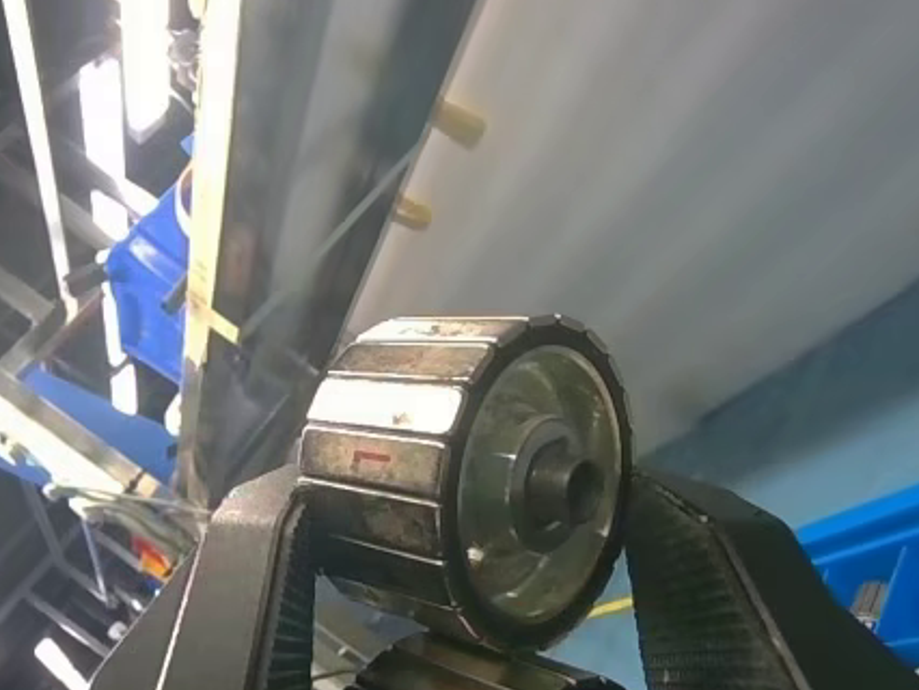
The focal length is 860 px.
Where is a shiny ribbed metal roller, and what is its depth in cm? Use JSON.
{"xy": [469, 453], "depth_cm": 8.6}
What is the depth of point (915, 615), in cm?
37.1
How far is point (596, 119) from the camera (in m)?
0.742
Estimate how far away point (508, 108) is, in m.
0.785
